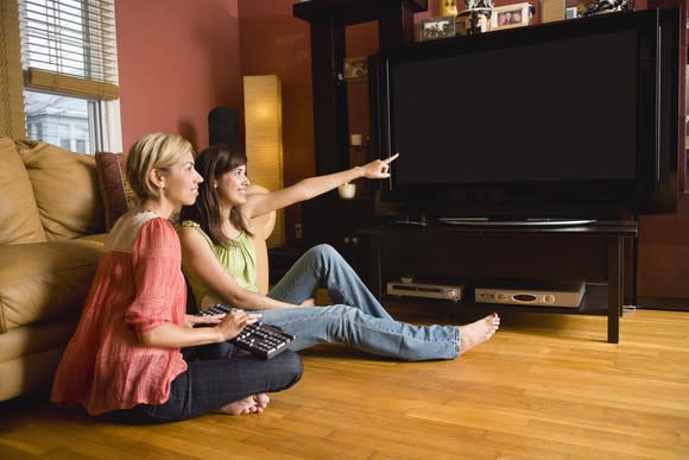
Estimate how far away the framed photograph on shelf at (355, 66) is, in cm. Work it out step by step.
Opposite edges: (343, 68), (368, 68)
True span ≈ 14.4 cm
Span in the image = 368 - 343 = 25 px
Focal length ≈ 580 px
Depth = focal length × true span / span in the image = 580 × 14.4 / 25 = 334.1 cm
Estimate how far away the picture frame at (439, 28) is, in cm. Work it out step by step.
Opposite edges: (418, 30), (456, 24)
True span ≈ 20.3 cm
Span in the image = √((456 - 418)² + (30 - 24)²) = 38 px
Depth = focal length × true span / span in the image = 580 × 20.3 / 38 = 309.8 cm
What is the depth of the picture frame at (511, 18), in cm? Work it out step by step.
Opposite edges: (490, 19), (532, 13)
True span ≈ 21.1 cm
Span in the image = √((532 - 490)² + (19 - 13)²) = 42 px
Depth = focal length × true span / span in the image = 580 × 21.1 / 42 = 291.4 cm
